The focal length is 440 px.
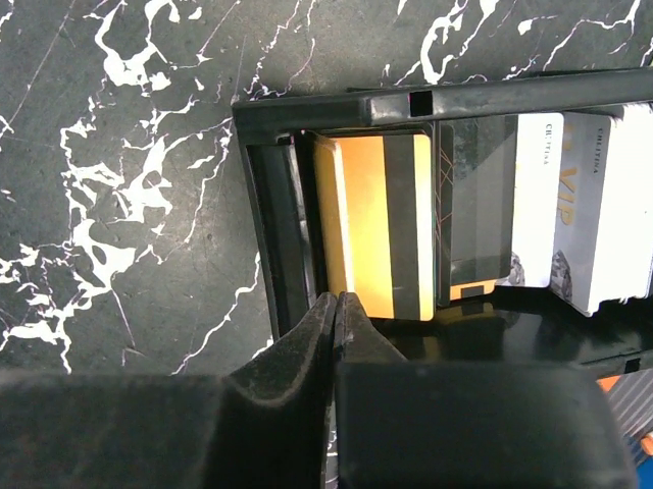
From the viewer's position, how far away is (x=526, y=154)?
0.690 ft

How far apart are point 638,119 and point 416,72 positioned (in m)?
0.096

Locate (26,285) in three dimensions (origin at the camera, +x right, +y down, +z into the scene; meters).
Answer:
(-0.135, 0.019, 0.208)

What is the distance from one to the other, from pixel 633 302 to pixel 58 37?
0.283m

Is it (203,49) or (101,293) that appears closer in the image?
(203,49)

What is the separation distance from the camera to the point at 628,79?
156mm

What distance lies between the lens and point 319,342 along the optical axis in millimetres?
97

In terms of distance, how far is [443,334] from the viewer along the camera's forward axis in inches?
8.40

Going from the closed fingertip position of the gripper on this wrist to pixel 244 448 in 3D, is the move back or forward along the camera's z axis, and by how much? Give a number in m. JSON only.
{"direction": "back", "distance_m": 0.105}

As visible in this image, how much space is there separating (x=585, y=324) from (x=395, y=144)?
0.134m

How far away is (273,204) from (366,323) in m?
0.075

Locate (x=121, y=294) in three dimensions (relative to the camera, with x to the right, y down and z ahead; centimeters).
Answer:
(-9.6, 2.4, 21.6)

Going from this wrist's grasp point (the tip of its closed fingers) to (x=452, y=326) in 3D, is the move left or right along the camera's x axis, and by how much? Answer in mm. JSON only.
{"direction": "right", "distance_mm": 60}

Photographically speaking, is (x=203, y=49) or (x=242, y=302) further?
(x=242, y=302)

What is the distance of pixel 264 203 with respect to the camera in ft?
0.555

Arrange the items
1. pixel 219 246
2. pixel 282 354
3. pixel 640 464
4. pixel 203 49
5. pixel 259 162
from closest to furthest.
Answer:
pixel 282 354 → pixel 259 162 → pixel 203 49 → pixel 219 246 → pixel 640 464

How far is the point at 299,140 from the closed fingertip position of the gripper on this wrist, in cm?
6.2

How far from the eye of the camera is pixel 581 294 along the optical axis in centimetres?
20.7

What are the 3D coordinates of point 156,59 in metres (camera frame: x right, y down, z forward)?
(-0.068, -0.075, 0.184)

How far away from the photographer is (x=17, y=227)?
19.9cm

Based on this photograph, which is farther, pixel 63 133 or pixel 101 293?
pixel 101 293

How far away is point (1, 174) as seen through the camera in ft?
0.627

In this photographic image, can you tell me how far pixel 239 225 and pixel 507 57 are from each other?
14.9 cm

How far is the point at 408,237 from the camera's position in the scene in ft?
0.611

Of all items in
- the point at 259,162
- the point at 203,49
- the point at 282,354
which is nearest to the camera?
the point at 282,354

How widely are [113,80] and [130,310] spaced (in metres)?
0.104

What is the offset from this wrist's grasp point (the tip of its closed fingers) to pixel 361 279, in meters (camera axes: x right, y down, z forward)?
(0.012, -0.004, 0.043)
